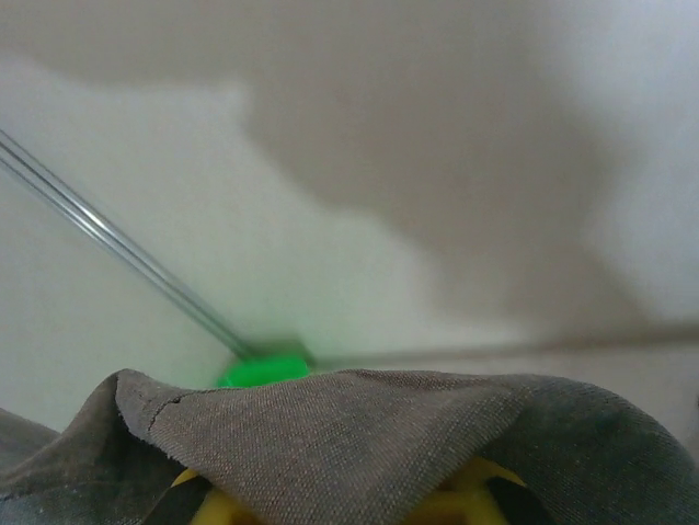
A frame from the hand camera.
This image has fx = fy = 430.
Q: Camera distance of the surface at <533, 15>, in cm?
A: 34.2 centimetres.
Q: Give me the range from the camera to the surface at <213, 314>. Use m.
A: Estimated at 0.899 metres.
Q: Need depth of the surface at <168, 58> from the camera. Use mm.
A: It's roughly 464 millimetres from the lens.
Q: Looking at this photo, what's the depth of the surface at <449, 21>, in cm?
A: It's about 36.2 centimetres away.
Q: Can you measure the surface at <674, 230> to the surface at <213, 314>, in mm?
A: Somewhere around 784 millimetres.
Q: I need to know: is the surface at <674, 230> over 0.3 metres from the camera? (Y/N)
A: Y
